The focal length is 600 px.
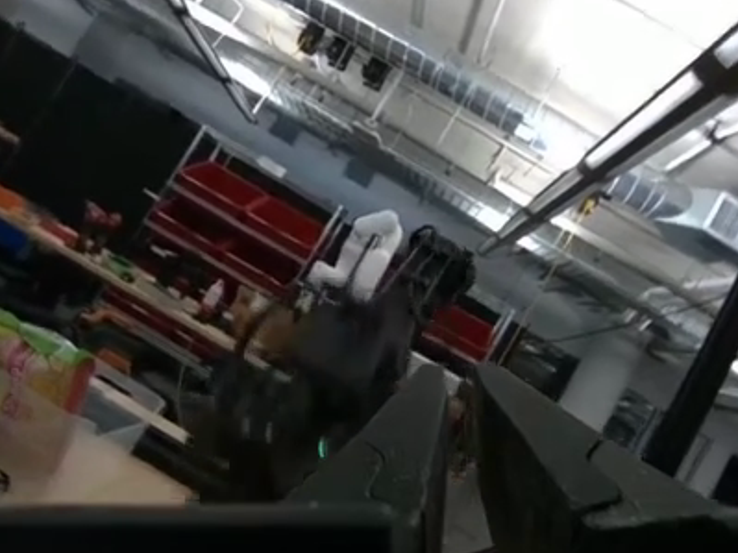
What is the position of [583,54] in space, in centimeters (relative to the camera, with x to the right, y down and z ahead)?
(111.5, -115.1, 305.4)

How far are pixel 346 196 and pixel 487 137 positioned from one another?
1.159m

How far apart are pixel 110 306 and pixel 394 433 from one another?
355.2 centimetres

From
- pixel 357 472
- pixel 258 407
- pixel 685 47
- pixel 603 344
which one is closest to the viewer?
pixel 357 472

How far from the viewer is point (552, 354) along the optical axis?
180.85 inches

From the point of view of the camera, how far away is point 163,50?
4.853 m

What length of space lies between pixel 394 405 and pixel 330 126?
189.21 inches

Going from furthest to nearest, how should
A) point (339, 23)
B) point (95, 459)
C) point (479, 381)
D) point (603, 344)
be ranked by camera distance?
point (603, 344) > point (339, 23) > point (95, 459) > point (479, 381)

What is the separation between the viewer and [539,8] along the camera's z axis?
2970 mm

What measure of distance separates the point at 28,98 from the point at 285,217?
76.52 inches

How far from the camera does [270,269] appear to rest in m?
4.154

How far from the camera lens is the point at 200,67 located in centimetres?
484.1

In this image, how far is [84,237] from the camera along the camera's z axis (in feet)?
10.940

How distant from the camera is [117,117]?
4.350 metres

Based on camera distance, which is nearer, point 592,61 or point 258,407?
point 258,407

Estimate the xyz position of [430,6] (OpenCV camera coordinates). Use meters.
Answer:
(0.357, -1.556, 3.466)

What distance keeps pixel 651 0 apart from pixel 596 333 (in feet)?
8.945

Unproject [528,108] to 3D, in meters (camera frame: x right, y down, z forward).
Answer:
(0.953, -1.003, 3.540)

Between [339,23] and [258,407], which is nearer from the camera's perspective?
[258,407]

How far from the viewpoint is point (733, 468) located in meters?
4.142

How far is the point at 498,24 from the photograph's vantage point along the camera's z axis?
3256mm

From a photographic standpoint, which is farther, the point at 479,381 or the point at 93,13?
the point at 93,13

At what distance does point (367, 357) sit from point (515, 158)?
4.237 meters
